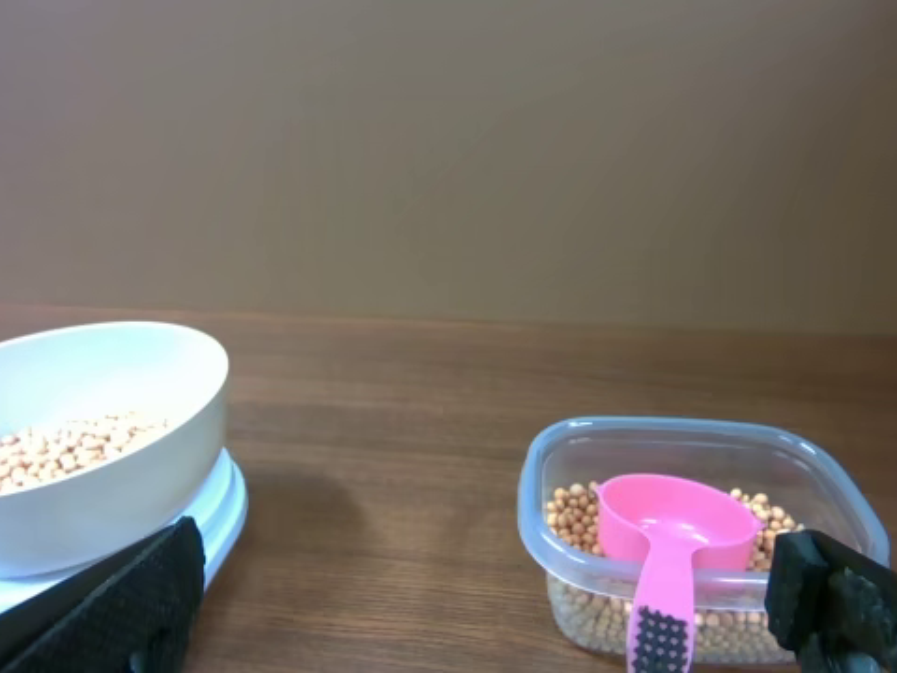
Which of the two, the scoop near <675, 515> or the white bowl near <94, 371>, is closer to the fingers of the gripper?
[1] the white bowl
[2] the scoop
2
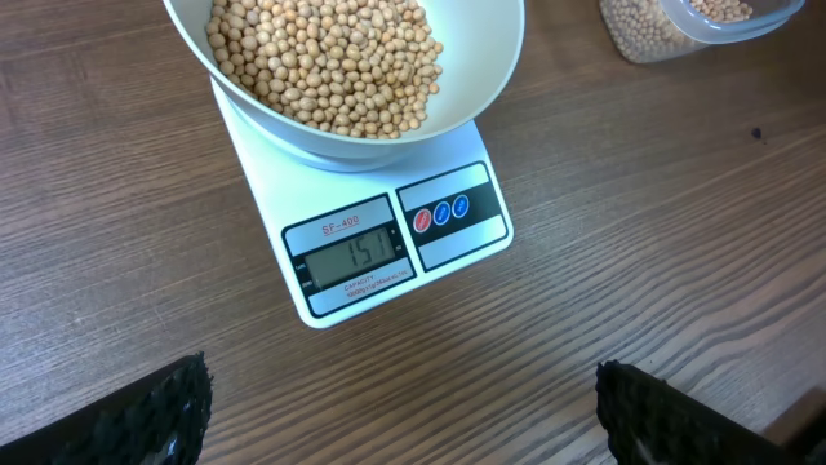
Which of the two, the white bowl near <478, 26> or the white scale near <377, 230>, is closer to the fingers of the gripper?
[1] the white scale
[2] the white bowl
1
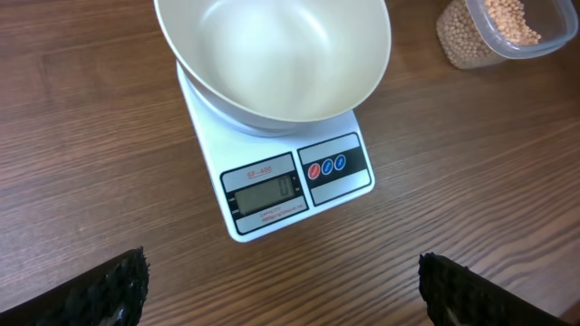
Which of the two, the blue MODE button near <341, 159> or the white scale near <285, 177>, is closer to the fingers of the gripper?
[1] the blue MODE button
[2] the white scale
2
